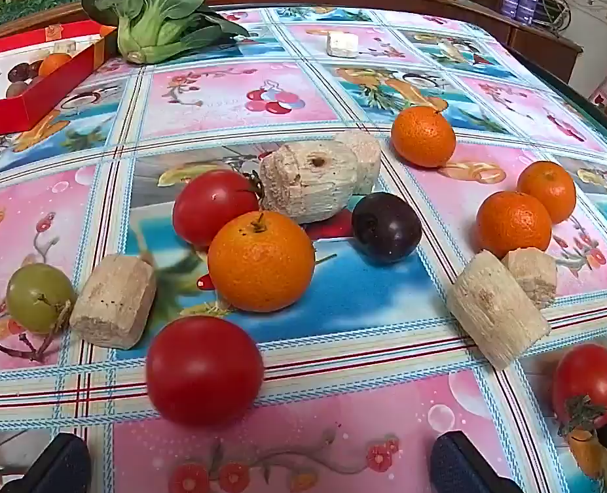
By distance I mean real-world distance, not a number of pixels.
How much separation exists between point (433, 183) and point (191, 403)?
17.1 centimetres

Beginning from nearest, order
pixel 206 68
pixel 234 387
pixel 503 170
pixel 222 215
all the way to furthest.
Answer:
1. pixel 234 387
2. pixel 222 215
3. pixel 503 170
4. pixel 206 68

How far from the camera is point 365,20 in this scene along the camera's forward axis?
482 millimetres

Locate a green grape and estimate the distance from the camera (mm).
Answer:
[41, 297], 114 mm

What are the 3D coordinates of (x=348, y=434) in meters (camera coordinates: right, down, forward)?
(0.015, 0.055, 0.110)

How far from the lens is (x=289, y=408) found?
0.115 meters

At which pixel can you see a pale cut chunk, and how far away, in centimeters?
[114,309], 11.2 centimeters

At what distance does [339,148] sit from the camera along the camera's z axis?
0.160 metres

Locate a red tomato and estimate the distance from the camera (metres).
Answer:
(205,371), 0.095 metres

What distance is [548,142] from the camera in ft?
0.955

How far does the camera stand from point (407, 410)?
4.62 inches

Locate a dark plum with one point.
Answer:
(386,227)

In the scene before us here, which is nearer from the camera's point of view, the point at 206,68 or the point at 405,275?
the point at 405,275

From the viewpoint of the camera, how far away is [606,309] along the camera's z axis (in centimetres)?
16.1

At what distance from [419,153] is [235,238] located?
12.6 centimetres

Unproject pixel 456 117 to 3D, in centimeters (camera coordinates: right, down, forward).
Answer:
(11.8, -10.3, 28.6)

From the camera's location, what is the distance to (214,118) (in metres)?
0.246

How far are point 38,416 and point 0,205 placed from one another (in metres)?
0.138

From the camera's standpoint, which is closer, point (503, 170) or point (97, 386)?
point (97, 386)

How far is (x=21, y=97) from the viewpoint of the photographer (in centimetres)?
22.5

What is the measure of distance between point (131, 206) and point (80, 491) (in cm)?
13.1
